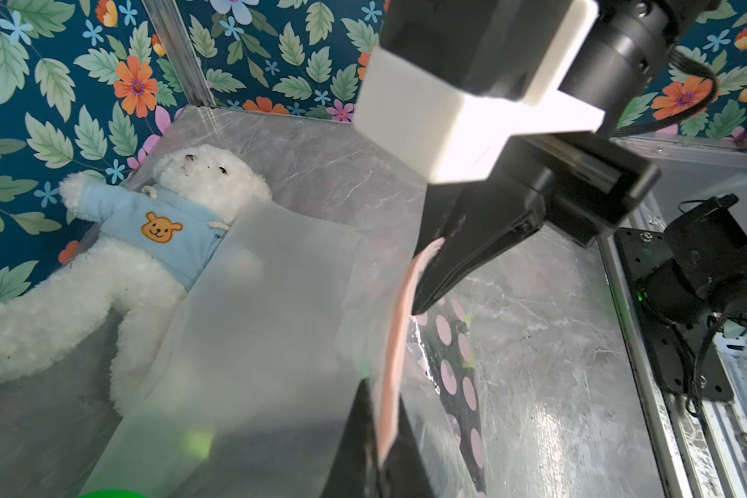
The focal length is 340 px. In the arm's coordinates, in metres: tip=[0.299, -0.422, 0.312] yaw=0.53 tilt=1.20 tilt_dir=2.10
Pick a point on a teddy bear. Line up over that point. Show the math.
Teddy bear: pixel (124, 264)
Going straight down, the gripper lands at: (383, 394)
Gap right in the image ≈ -0.271 m
Gap up in the image ≈ 0.166 m
Image right, in the arm's axes = (cos(yaw), sin(yaw)) = (cos(0.53), sin(0.53)) = (0.863, 0.506)
Image up, in the arm's axes = (-sin(yaw), cos(yaw)) = (-0.506, 0.863)
Move = gap right · image right + gap up · image up = -0.271 · (0.863, 0.506) + 0.166 · (-0.506, 0.863) = (-0.318, 0.006) m
Goal = tip + move = (0.299, -0.422) + (-0.318, 0.006) = (-0.019, -0.416) m
Distance to move = √((-0.318)² + 0.006²) = 0.318 m
Lined up before moving (within 0.02 m)? 0.318 ≥ 0.02, so no
